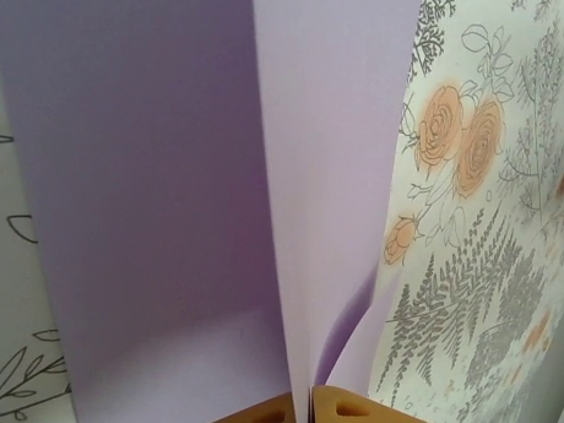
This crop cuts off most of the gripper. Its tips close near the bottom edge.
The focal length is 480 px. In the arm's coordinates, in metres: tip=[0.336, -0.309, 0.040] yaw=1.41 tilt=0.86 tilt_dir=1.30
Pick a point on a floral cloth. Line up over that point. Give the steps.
Floral cloth: pixel (536, 26)
Where the gripper would land: (217, 347)
Offset right in the picture ≈ 0.171 m
Offset up in the picture ≈ 0.050 m
Picture right, in the arm's axes = (cos(yaw), sin(yaw)) = (cos(1.41), sin(1.41)) = (0.160, 0.987)
Picture up, in the arm's axes = (-sin(yaw), cos(yaw)) = (-0.987, 0.160)
Move = offset right × picture right + offset up × picture up = 0.171 × (0.160, 0.987) + 0.050 × (-0.987, 0.160) = (-0.022, 0.177) m
Target = tip + move = (0.336, -0.309) + (-0.022, 0.177) = (0.314, -0.132) m
Distance to move = √((-0.022)² + 0.177²) = 0.178 m
Lined up to begin with (within 0.02 m)? 0.178 ≥ 0.02, so no
